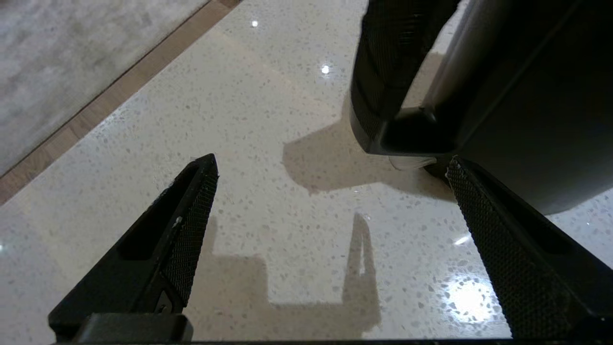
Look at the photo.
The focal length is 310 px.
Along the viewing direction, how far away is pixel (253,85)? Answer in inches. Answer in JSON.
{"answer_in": 11.4}
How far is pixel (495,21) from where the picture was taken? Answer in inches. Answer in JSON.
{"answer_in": 4.9}
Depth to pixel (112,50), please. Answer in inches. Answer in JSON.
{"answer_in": 62.1}
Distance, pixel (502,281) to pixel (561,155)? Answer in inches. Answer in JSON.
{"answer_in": 4.1}
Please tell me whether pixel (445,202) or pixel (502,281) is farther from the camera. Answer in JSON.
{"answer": "pixel (445,202)"}
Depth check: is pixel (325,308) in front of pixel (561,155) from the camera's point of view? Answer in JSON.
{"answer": false}
